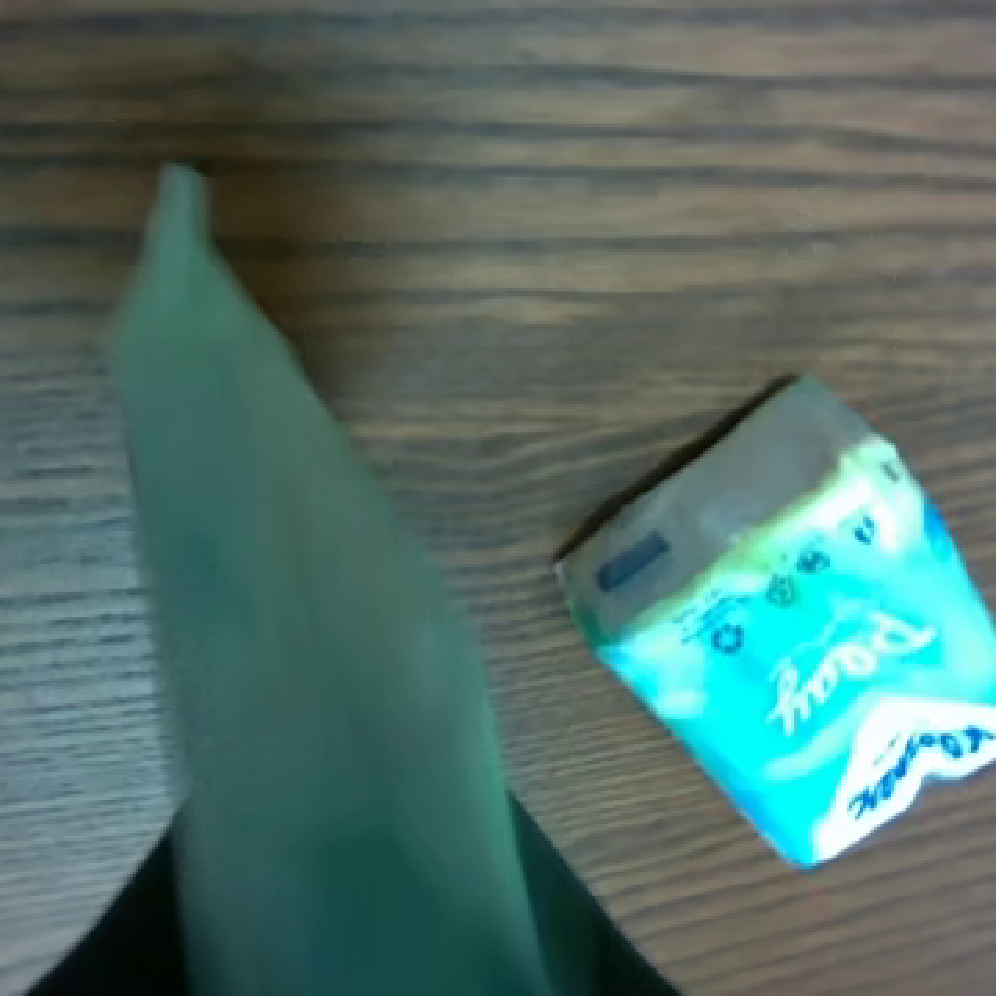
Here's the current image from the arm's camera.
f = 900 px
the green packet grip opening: 5.1 cm.
